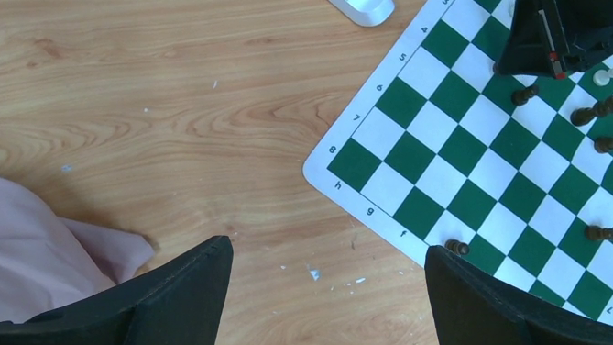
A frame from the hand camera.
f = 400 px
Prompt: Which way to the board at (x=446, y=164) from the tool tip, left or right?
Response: right

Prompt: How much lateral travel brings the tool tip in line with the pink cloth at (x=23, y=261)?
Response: 193 mm to the left

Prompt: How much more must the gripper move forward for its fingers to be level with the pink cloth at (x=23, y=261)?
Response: 44 mm

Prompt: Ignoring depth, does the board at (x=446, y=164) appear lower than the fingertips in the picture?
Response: no

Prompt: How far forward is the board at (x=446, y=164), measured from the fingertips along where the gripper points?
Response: 186 mm

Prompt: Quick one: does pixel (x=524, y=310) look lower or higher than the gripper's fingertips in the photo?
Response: lower

